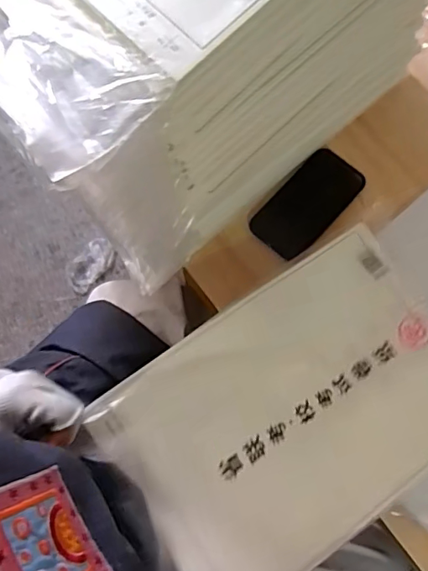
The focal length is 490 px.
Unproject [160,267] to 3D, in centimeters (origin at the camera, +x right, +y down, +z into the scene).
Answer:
(-5.7, -1.6, 56.0)

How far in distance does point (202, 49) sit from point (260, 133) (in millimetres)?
199

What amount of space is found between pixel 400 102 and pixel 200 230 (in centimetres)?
33.8

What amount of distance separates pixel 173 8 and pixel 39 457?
11.60 inches

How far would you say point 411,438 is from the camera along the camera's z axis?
48.6cm

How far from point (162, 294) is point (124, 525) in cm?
33.1

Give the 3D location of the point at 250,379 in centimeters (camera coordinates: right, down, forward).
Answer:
(4.0, 10.2, 50.2)

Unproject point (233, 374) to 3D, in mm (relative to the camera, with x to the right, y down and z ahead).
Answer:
(23, 96, 505)

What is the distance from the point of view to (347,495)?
45.1 cm

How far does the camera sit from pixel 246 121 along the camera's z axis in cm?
46.7

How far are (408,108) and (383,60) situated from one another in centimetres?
9.4

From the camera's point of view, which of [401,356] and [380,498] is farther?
[401,356]

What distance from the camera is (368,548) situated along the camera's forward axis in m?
0.58

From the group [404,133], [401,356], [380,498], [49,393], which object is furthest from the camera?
[404,133]

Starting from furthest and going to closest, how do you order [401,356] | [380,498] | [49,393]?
[401,356], [380,498], [49,393]

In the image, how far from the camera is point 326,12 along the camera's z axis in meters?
0.43

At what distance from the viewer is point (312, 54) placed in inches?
18.46

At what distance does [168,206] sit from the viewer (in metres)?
0.46

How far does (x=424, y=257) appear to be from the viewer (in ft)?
1.92

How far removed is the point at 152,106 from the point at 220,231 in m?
0.31

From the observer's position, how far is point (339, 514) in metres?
0.44
